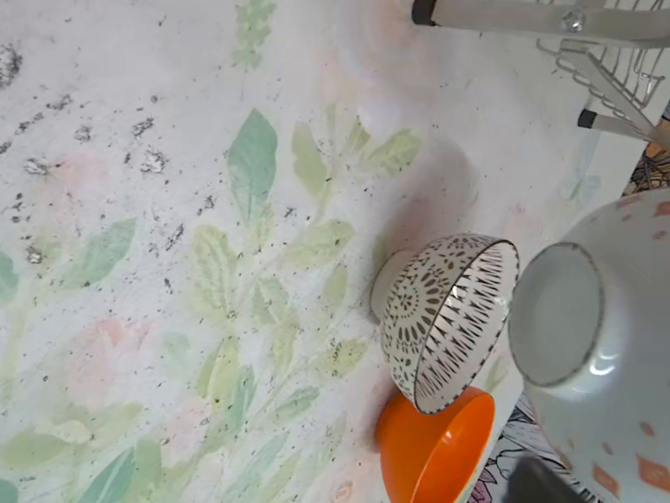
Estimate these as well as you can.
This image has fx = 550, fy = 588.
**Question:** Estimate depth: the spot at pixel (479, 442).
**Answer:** 19.8 inches

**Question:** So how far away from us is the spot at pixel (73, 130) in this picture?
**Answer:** 7.1 inches

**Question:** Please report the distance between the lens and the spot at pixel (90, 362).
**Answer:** 9.0 inches

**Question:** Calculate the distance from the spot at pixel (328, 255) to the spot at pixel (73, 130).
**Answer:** 7.0 inches

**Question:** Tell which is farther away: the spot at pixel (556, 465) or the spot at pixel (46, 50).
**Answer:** the spot at pixel (556, 465)

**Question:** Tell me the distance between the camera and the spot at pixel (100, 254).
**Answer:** 8.3 inches

